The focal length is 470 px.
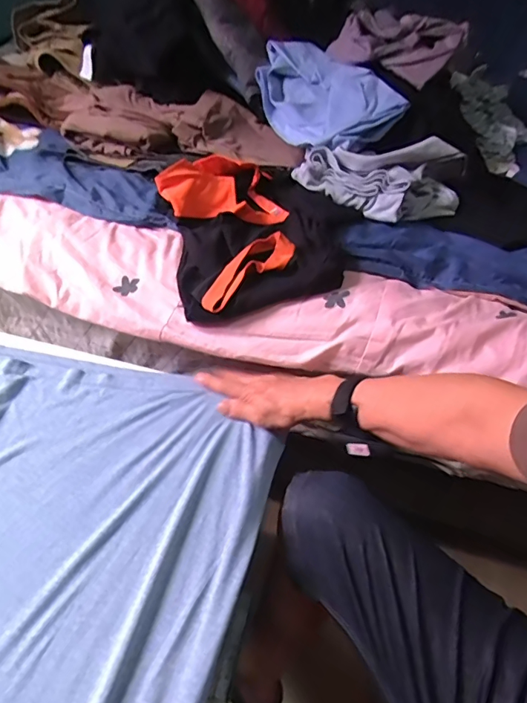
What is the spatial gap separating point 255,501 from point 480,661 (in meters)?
0.260

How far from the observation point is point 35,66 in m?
0.910

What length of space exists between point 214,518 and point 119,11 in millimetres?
887

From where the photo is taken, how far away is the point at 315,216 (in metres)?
0.682

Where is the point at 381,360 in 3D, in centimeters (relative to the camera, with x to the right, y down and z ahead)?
(14.7, 1.1, 58.1)

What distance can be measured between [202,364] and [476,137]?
2.313 feet

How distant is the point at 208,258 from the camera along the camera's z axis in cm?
63.7

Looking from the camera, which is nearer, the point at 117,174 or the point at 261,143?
the point at 117,174

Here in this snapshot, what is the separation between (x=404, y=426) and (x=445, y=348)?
17.1 cm

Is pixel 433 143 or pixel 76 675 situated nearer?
pixel 76 675

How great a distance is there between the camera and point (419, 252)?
663 millimetres

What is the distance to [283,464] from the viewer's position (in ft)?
2.981

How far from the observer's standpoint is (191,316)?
0.608 metres

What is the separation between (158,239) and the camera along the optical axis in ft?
2.245

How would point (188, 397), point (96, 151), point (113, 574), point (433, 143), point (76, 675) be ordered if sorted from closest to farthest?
1. point (76, 675)
2. point (113, 574)
3. point (188, 397)
4. point (433, 143)
5. point (96, 151)

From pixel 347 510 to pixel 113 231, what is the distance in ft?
1.627

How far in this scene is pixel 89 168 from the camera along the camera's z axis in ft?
2.583

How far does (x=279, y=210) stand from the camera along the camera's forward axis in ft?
2.303

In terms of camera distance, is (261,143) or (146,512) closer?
(146,512)

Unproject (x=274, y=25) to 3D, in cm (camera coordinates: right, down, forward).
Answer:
(2.2, -66.2, 95.5)

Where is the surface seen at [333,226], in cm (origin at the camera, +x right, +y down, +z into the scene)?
(10.1, -18.0, 67.5)

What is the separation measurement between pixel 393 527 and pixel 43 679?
1.178 feet

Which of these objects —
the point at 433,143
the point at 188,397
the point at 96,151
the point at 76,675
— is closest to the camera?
the point at 76,675
